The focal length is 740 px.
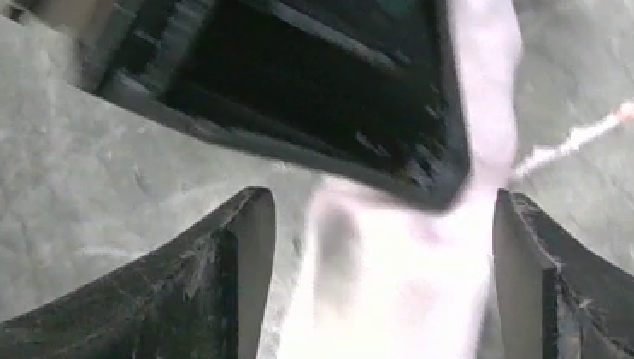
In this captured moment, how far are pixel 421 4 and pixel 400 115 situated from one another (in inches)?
0.89

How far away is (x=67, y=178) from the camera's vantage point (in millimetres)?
233

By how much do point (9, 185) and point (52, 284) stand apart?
0.04 metres

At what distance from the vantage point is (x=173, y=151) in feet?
0.73

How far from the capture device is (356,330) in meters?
0.19

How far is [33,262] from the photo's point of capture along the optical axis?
0.23m

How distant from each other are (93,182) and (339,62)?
0.393 ft

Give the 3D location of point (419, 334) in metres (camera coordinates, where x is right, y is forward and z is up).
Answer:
(0.026, 0.189, -0.039)

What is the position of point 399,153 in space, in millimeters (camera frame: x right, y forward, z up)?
(17, 149, 5)

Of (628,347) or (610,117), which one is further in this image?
(610,117)

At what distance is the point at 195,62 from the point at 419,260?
0.09 metres

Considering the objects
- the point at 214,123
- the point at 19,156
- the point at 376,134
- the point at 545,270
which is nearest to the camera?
the point at 545,270

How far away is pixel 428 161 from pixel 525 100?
0.05 metres

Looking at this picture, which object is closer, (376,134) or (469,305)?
(376,134)

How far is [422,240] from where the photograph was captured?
193 mm

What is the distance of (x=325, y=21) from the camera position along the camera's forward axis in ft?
0.43

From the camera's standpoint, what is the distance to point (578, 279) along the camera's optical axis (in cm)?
9.4

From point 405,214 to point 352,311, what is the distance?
0.03 metres

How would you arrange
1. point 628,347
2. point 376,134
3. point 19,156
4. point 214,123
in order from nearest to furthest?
point 628,347 → point 214,123 → point 376,134 → point 19,156

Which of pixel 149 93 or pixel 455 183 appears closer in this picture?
pixel 149 93

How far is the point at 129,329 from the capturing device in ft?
0.28

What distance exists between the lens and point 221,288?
0.12 meters

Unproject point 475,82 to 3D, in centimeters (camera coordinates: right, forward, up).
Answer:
(4.3, 19.7, 2.6)
